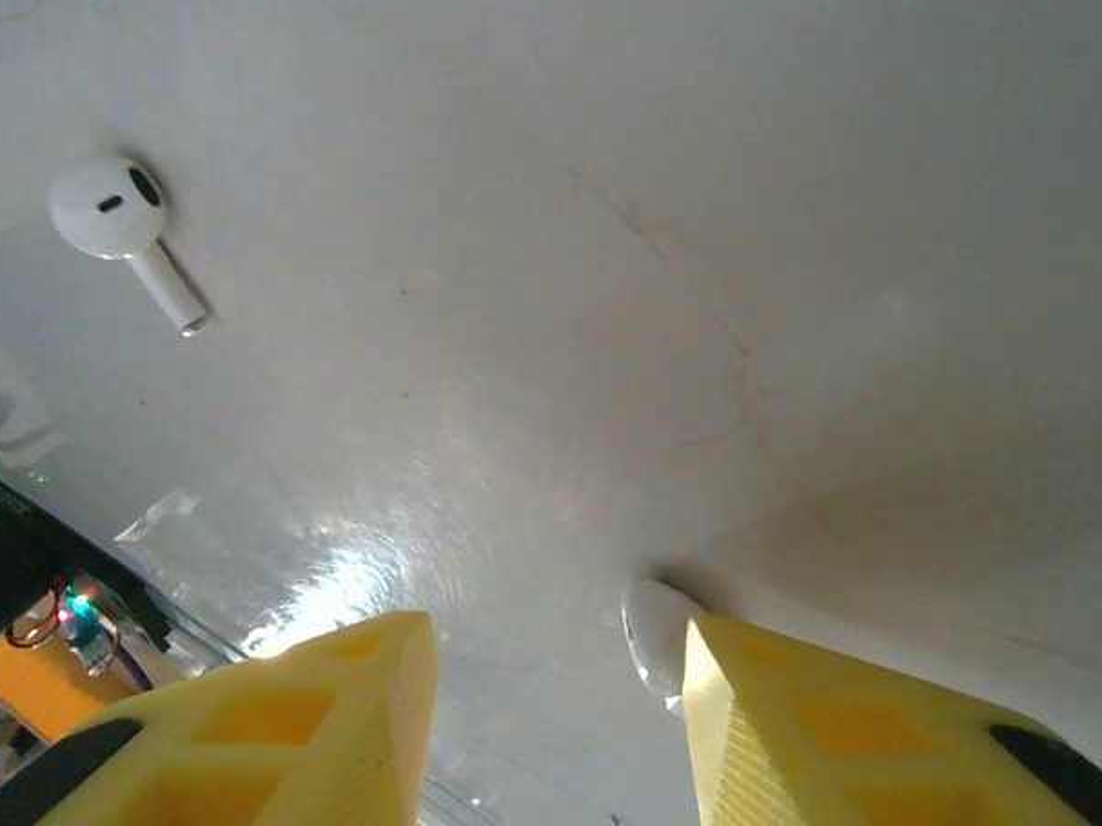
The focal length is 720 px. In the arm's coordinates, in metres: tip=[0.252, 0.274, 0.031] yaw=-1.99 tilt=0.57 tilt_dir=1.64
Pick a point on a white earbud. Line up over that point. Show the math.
White earbud: at (108, 204)
Spot straight below the gripper: (624, 541)
Gap right in the image ≈ -0.086 m
Gap up in the image ≈ 0.037 m
Image right, in the arm's axes = (cos(yaw), sin(yaw)) = (cos(-1.99), sin(-1.99)) = (-0.407, -0.913)
Image up, in the arm's axes = (-sin(yaw), cos(yaw)) = (0.913, -0.407)
Move = gap right * image right + gap up * image up = -0.086 * (-0.407, -0.913) + 0.037 * (0.913, -0.407) = (0.069, 0.063) m
New position = tip + move = (0.252, 0.274) + (0.069, 0.063) = (0.321, 0.337) m
Length of the move = sqrt(0.069^2 + 0.063^2) = 0.093 m
Lined up already (within 0.02 m)? 0.093 >= 0.02, so no
